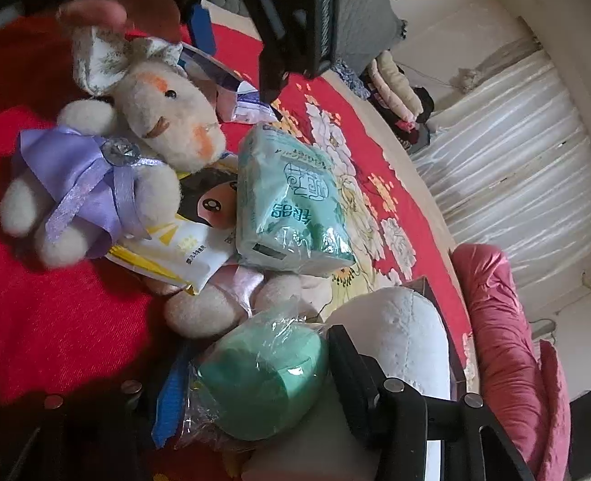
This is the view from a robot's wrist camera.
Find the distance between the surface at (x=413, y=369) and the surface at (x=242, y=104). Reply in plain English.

Straight-line distance, the surface at (x=413, y=369) to the surface at (x=242, y=104): 207 mm.

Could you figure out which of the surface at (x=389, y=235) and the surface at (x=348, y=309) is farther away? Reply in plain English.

For the surface at (x=389, y=235) versus the surface at (x=348, y=309), the deeper object is the surface at (x=389, y=235).

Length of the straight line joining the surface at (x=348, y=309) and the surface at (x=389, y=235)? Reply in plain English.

In the real scene, the surface at (x=348, y=309) and the surface at (x=389, y=235) are separated by 288 mm, point to point.

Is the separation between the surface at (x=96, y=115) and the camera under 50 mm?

no

